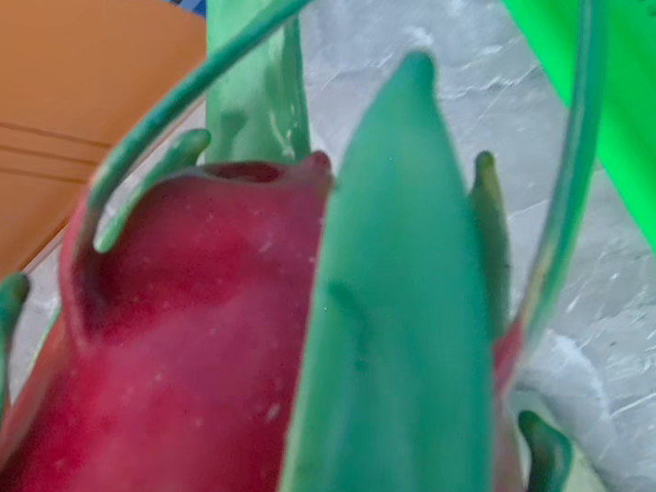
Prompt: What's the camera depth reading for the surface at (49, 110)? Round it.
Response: 24 inches

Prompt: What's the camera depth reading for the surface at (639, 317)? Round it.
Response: 15 inches

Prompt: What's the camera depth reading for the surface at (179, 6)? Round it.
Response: 22 inches

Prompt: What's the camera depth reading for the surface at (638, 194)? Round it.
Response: 12 inches

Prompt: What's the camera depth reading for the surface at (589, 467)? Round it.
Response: 15 inches

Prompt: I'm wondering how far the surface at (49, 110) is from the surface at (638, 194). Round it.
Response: 21 inches

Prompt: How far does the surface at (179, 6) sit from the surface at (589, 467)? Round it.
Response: 18 inches

